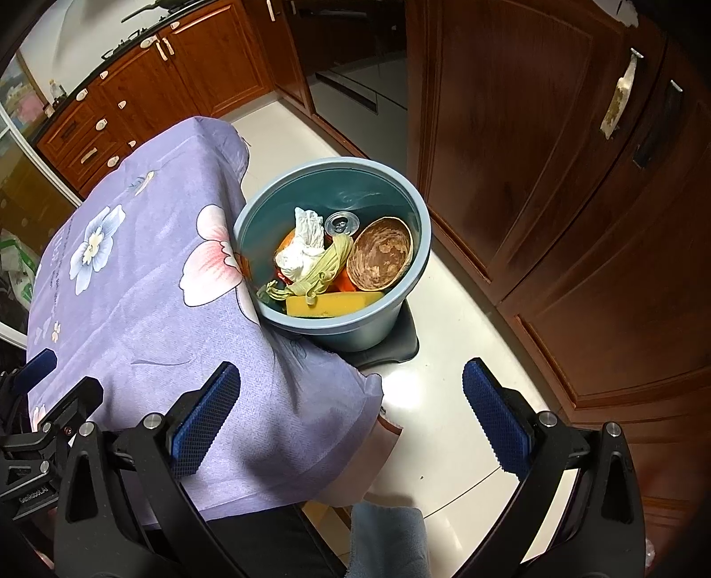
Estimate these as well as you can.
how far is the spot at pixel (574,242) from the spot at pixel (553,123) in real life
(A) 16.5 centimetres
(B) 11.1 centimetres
A
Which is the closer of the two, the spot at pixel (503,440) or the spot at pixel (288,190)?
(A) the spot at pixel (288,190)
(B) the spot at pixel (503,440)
B
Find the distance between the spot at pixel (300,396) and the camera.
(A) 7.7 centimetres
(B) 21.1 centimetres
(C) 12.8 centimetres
B
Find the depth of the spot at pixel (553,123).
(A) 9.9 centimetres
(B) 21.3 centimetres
B
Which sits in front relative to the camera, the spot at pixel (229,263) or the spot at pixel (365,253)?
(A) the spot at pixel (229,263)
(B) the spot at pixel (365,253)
A
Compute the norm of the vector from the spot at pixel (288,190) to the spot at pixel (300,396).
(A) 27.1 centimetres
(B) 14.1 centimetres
A
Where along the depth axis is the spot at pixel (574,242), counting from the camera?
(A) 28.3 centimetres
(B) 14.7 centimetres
A
